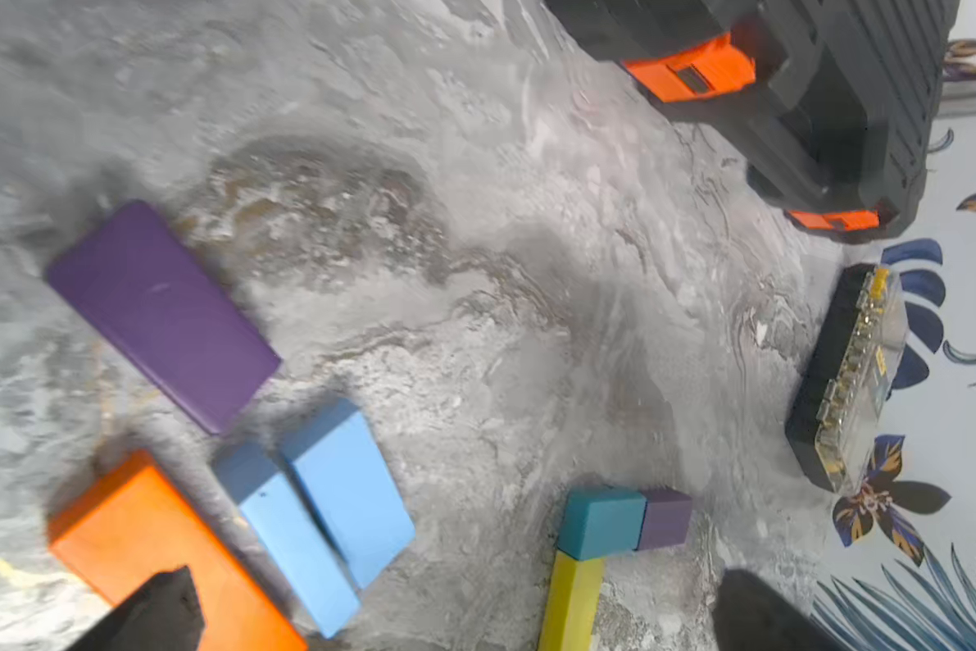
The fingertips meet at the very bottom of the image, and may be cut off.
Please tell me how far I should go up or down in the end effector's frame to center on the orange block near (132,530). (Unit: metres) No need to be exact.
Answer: For the arm to point straight at the orange block near (132,530), its up/down shift in the gripper's frame is 0.03 m down.
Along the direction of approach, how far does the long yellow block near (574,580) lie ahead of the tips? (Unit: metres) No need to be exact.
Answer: 0.13 m ahead.
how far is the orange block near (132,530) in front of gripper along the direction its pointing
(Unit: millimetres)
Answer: Approximately 45 mm.
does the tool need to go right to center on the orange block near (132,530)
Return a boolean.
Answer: false
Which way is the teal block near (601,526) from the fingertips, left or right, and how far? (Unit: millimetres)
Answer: 80 mm right to line up with the teal block near (601,526).
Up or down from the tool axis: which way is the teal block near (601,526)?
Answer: In the end effector's frame, the vertical direction toward the teal block near (601,526) is down.
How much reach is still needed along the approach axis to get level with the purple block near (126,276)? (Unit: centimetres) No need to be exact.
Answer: It's 7 cm.
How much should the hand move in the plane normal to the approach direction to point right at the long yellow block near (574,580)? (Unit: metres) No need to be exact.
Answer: To line the gripper up with the long yellow block near (574,580) in its own frame, it should move 0.06 m right and 0.17 m down.
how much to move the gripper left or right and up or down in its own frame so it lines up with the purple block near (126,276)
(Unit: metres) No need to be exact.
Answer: The alignment correction needed for the purple block near (126,276) in the gripper's frame is 0.09 m left and 0.03 m up.
